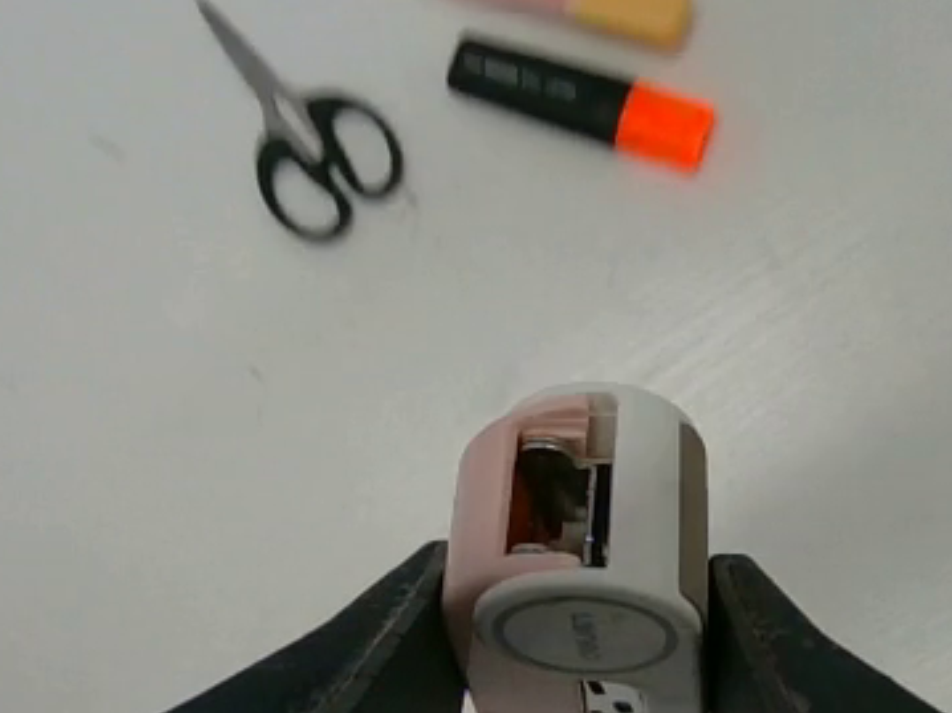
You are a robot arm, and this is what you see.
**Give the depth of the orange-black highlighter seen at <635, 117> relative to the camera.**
39.2 centimeters or so.

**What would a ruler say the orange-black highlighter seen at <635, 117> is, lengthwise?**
I'd put the orange-black highlighter seen at <635, 117> at 10.4 centimeters.

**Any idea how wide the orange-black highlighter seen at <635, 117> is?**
Looks like 2.4 centimeters.

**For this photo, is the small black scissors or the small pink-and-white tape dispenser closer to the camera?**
The small pink-and-white tape dispenser is closer to the camera.

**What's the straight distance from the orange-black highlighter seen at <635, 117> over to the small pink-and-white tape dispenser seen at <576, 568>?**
They're about 31.5 centimeters apart.

